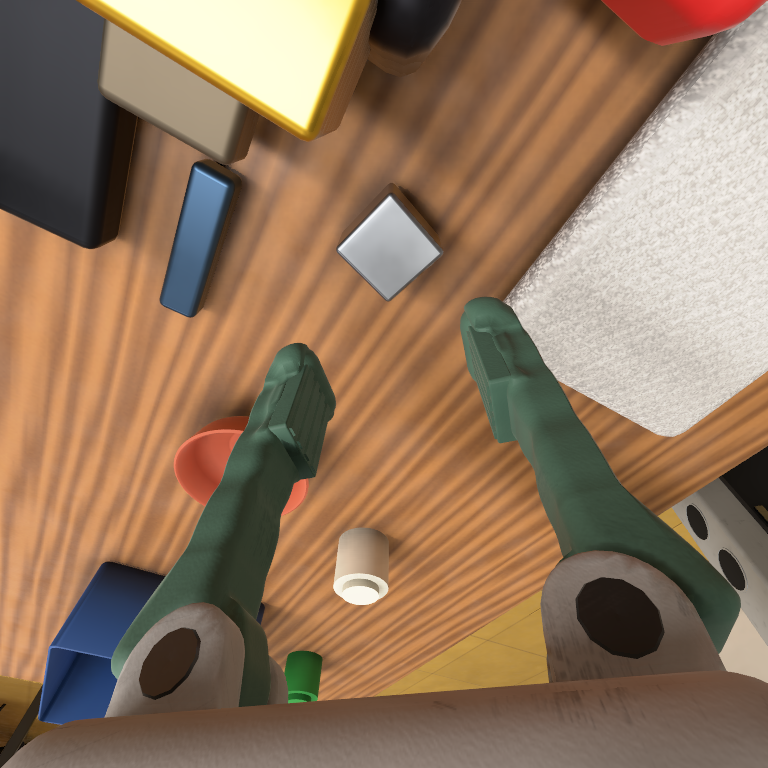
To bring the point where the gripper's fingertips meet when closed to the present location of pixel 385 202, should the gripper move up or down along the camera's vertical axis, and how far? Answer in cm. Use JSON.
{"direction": "up", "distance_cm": 9.4}

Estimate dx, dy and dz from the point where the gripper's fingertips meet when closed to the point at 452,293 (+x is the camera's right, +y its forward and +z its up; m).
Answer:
(0.047, 0.156, 0.059)

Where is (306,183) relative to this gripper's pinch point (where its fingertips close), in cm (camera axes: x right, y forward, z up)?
(-5.3, 11.6, 12.0)

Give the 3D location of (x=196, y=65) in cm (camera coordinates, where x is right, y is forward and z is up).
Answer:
(-4.8, 10.1, 8.1)

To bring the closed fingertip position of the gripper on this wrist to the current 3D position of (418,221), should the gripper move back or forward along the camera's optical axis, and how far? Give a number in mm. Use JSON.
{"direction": "forward", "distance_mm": 94}

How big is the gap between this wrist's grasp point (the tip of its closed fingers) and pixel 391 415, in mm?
228

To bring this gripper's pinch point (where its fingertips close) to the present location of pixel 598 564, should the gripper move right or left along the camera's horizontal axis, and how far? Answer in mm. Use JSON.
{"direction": "right", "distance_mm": 26}

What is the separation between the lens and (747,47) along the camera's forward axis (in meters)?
0.185

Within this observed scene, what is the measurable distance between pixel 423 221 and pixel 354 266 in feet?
0.171

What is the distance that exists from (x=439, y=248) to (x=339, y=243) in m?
0.060

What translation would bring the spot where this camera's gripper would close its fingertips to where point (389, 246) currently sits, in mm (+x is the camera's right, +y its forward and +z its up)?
(0, 100, 74)

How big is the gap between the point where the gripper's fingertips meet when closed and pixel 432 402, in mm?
220

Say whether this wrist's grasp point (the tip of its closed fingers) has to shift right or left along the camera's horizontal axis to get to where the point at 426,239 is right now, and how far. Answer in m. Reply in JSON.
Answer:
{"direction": "right", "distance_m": 0.022}

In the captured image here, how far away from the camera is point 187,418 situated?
367 millimetres

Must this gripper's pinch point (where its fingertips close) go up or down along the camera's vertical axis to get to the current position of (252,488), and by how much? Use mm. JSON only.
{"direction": "down", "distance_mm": 32}

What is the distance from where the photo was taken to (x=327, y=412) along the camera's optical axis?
135mm

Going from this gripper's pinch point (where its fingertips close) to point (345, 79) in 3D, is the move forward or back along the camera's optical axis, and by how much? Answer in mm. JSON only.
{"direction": "back", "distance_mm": 23}

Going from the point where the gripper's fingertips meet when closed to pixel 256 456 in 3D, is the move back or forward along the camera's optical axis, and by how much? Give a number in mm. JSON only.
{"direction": "back", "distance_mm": 36}

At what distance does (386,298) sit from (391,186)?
2.58 inches

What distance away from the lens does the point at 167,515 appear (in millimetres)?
452
